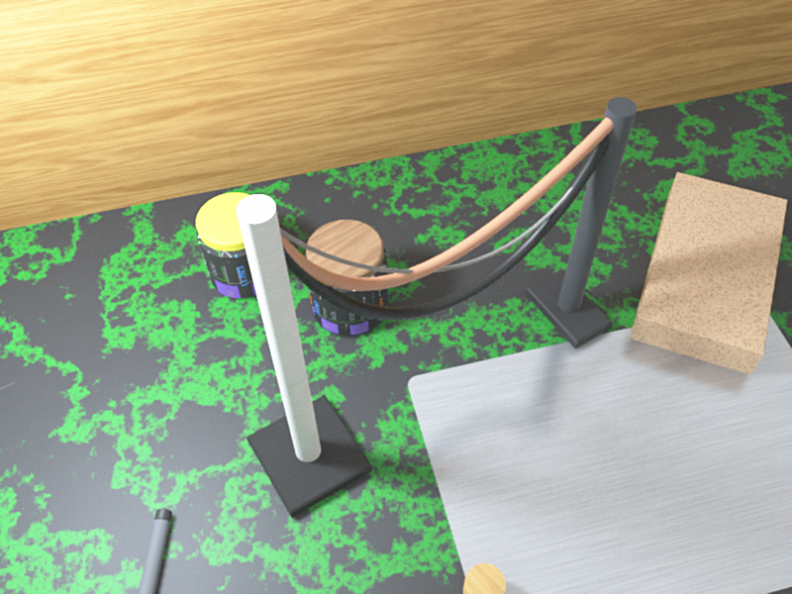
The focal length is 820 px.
(1) Please tell me the depth of the box @ (712, 273) as seen from the camera. Give it in cm.
Solution: 93.5 centimetres.
(2) Does point (187, 350) or point (767, 112) sit farther from the camera?
Solution: Point (767, 112).
(3) depth of the jar @ (355, 248)
Give it in cm.
Solution: 87.7 centimetres.
(4) How far apart, point to point, are the jar @ (355, 248) and point (112, 302)? Give it in cm.
Solution: 31.3 centimetres.
(5) What's the camera depth reading for point (499, 282)? Give it in cm.
Solution: 98.4 centimetres.
(6) Camera distance of point (112, 302)? Give it in cm.
Solution: 97.3 centimetres.
(7) Given 200 centimetres, is point (299, 471) nearer the camera than that?
Solution: Yes.
